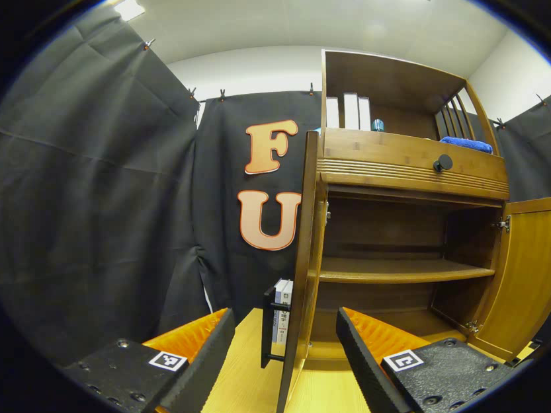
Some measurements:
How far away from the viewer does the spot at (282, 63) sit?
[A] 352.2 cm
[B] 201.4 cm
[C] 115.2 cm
C
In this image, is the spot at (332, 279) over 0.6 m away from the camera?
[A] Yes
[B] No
B
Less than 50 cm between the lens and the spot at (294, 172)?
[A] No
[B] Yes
A
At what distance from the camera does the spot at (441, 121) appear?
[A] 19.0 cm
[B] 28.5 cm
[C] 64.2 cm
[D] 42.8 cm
C
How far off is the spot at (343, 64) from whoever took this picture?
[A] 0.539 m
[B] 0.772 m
A
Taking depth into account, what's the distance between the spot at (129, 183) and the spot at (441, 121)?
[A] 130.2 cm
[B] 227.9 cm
A
